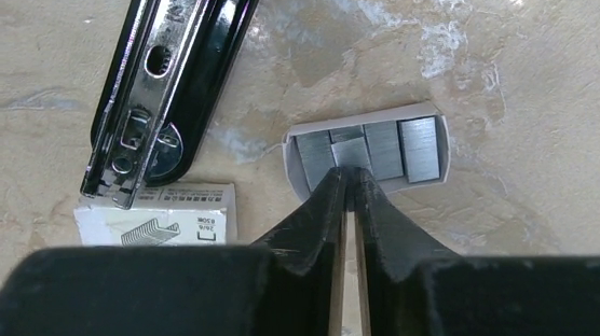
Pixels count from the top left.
Question: In which lateral direction, left or right, does the staple box at column 156, row 218 sit relative to the gripper?
Answer: left

Question: Need the left-right offset of the staples at column 380, row 150 wrt the fingertips. Give it in millimetres.
Answer: 11 mm right

Question: Compared with the jaws, is the open stapler at column 195, row 23 on the left or the right?
Answer: left

Question: Moving forward 30 mm along where it's aimed, does the hand stay short of the open stapler at column 195, row 23? Write 1 for yes and 0 for no.
Answer: 0

